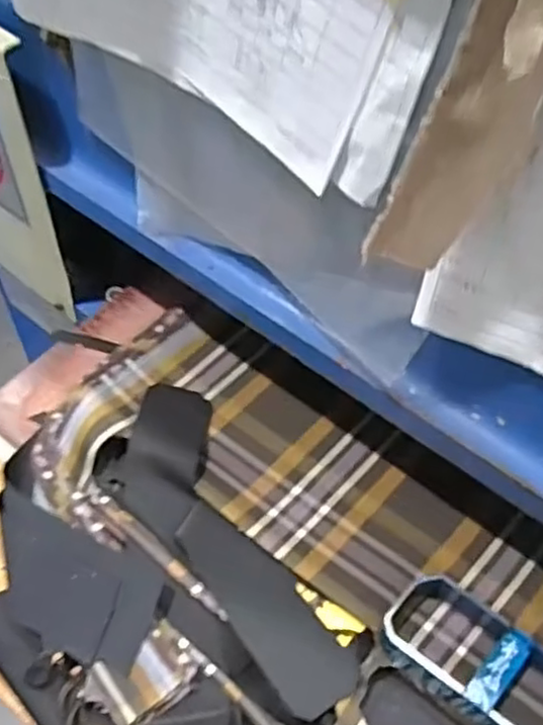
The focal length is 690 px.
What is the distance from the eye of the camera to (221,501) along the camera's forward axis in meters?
0.50

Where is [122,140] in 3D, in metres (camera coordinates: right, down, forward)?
(-0.107, -0.149, 0.528)

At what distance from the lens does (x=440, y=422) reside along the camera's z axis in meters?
0.45

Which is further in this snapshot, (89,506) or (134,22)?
(89,506)

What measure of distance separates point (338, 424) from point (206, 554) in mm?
152

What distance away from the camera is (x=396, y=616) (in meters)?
0.45

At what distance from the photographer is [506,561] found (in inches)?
19.11

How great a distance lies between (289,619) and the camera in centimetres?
45.2

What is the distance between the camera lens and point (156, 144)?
0.51 m

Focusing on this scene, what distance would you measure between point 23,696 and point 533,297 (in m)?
0.40

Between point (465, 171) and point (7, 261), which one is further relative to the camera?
point (7, 261)

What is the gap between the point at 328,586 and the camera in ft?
1.54

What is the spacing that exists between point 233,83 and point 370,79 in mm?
88

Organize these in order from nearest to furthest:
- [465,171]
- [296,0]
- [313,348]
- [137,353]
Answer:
1. [465,171]
2. [296,0]
3. [313,348]
4. [137,353]

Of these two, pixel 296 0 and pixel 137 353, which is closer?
pixel 296 0

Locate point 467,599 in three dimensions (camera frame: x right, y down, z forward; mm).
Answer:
(135, 164, 465)

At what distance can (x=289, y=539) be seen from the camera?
49.0 cm

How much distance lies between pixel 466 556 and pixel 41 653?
1.013ft

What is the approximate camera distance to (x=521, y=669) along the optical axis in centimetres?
42.7

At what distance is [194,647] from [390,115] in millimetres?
336

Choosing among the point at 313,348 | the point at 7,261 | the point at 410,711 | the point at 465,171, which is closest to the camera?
the point at 465,171

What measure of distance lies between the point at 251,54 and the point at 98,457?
0.928 feet

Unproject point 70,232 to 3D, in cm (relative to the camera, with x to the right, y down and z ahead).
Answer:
(-19.2, -11.6, 68.6)
